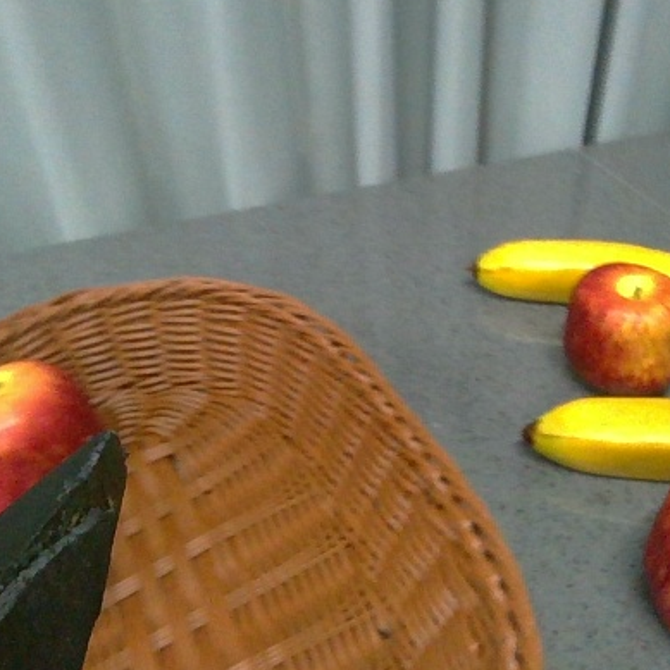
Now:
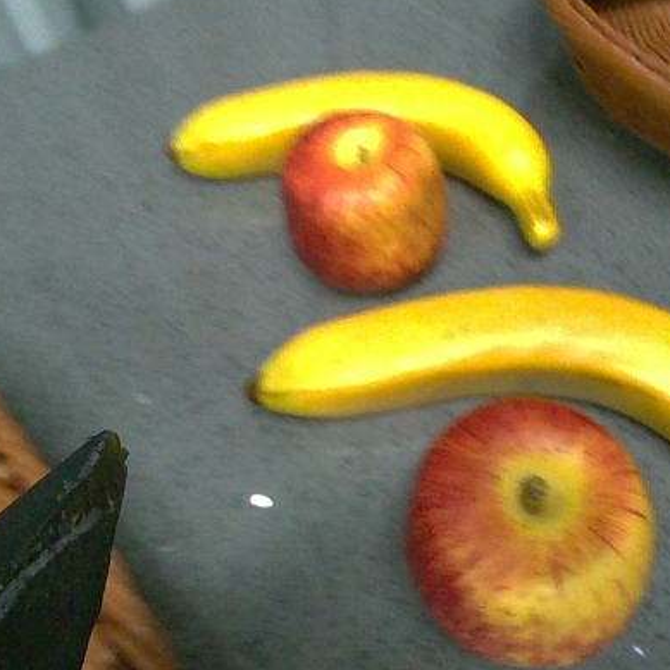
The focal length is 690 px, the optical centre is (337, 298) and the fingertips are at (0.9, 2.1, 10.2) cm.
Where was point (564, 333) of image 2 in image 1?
out of view
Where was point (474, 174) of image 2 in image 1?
out of view
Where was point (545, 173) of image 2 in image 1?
out of view
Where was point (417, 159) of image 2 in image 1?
out of view
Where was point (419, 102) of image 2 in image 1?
out of view
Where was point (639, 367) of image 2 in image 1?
out of view
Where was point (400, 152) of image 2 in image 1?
[668, 295]
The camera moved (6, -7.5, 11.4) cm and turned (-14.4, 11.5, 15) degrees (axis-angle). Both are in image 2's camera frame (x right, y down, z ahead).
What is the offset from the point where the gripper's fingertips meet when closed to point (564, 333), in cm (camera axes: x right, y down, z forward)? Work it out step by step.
In image 1: out of view, so can't triangulate
Estimated depth ≈ 24.1 cm
Right of the camera = (x - centre x) × depth / focal length = (564 - 337) × 24.1 / 690 = 7.9 cm
Down from the camera = (y - centre y) × depth / focal length = (333 - 298) × 24.1 / 690 = 1.2 cm
From the fingertips = (right, down, depth) - fingertips = (7.9, 1.2, 24.1) - (0.9, 2.1, 10.2) = (7.0, -0.9, 13.9) cm
Would closing now pinch that exact spot? no
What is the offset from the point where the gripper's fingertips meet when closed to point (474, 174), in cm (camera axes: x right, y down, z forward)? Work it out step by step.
In image 1: out of view, so can't triangulate
Estimated depth ≈ 31.7 cm
Right of the camera = (x - centre x) × depth / focal length = (474 - 337) × 31.7 / 690 = 6.3 cm
Down from the camera = (y - centre y) × depth / focal length = (174 - 298) × 31.7 / 690 = -5.7 cm
From the fingertips = (right, down, depth) - fingertips = (6.3, -5.7, 31.7) - (0.9, 2.1, 10.2) = (5.4, -7.8, 21.5) cm
Would closing now pinch that exact spot? no
